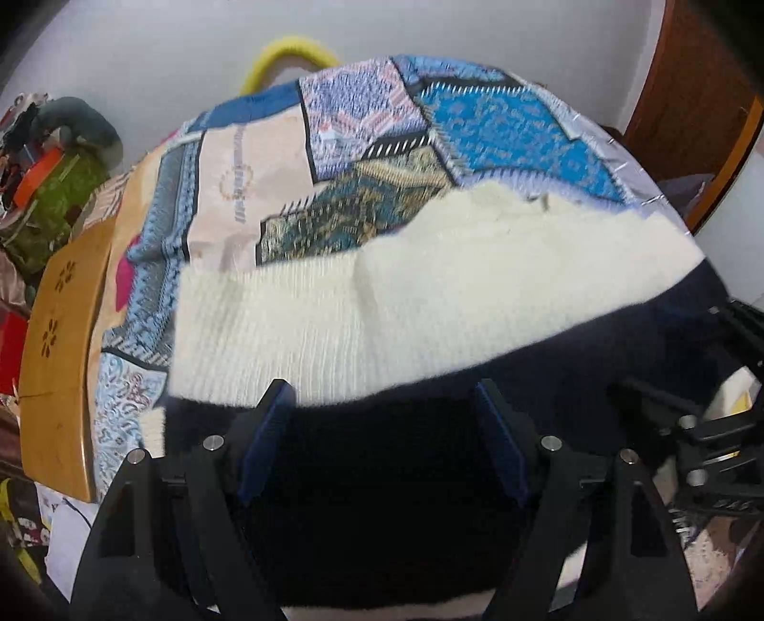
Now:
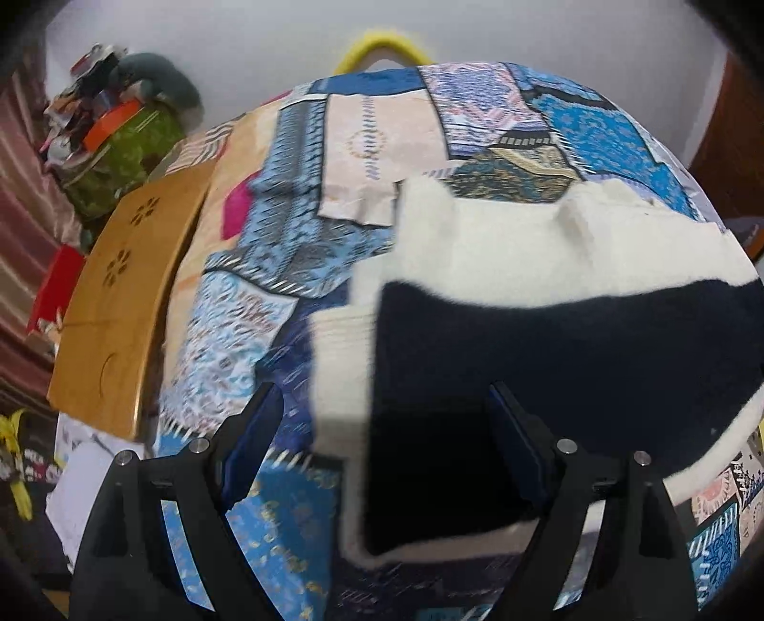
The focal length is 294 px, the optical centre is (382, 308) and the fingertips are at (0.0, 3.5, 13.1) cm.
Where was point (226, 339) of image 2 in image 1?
[118, 419]
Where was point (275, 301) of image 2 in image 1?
[151, 376]
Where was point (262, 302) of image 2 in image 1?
[142, 379]
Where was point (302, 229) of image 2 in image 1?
[173, 293]
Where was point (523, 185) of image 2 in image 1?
[381, 206]
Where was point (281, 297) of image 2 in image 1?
[155, 372]
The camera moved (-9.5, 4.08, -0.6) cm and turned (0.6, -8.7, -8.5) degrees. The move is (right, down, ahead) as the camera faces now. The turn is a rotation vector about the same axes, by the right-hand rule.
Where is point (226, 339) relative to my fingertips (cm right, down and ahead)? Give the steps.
Match in image 1: (118, 419)
Lens distortion: too large to triangulate
Depth by eye ≈ 20.1 cm
Right of the camera ≈ -11.9 cm
Down from the camera ≈ 2.4 cm
Offset = (right, down, depth) − fingertips = (-11.9, 2.4, 20.1) − (0.0, 3.5, 13.1) = (-11.9, -1.1, 7.0) cm
Is that point where the fingertips would close? no
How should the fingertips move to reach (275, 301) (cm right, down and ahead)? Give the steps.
Match in image 1: (151, 376)
Lens distortion: too large to triangulate
Depth by eye ≈ 23.8 cm
Right of the camera ≈ -9.1 cm
Down from the camera ≈ -0.5 cm
Offset = (right, down, depth) − fingertips = (-9.1, -0.5, 23.8) − (0.0, 3.5, 13.1) = (-9.1, -4.0, 10.7) cm
Is that point where the fingertips would close? no
